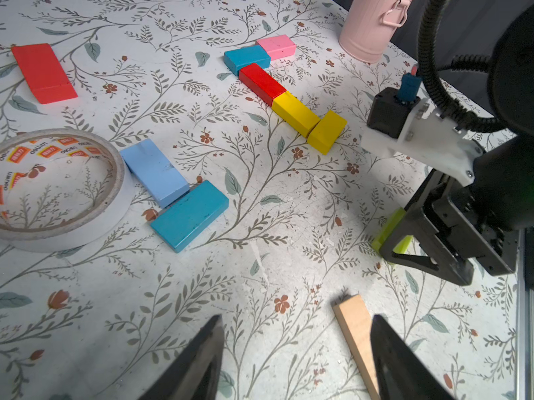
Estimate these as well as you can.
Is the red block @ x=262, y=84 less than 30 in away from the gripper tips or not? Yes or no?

Yes

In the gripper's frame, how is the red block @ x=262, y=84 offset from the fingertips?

1.8 in left / 3.2 in up / 10.4 in forward

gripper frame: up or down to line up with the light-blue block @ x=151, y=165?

Up

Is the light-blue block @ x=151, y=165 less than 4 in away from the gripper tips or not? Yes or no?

No

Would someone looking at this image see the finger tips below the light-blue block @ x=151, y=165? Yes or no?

Yes

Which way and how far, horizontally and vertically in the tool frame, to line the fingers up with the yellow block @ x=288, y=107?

0.4 in left / 2.2 in up

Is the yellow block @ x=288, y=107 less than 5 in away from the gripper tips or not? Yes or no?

No

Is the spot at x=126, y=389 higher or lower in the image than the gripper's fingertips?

Lower

